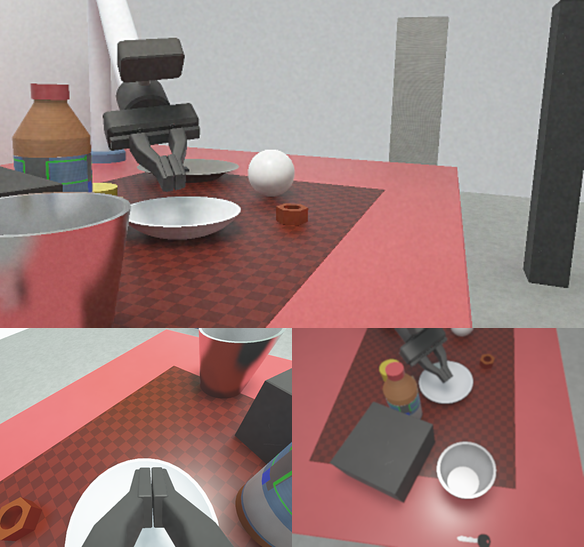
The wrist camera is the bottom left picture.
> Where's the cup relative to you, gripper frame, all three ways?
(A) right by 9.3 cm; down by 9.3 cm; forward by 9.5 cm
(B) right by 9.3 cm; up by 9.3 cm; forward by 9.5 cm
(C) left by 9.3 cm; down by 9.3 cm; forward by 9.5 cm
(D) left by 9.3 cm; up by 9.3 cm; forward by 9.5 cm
B
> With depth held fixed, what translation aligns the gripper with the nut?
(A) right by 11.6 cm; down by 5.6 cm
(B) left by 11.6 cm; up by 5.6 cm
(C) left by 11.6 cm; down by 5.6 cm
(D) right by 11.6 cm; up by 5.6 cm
C
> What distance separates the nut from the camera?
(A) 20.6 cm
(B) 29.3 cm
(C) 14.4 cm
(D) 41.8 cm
C
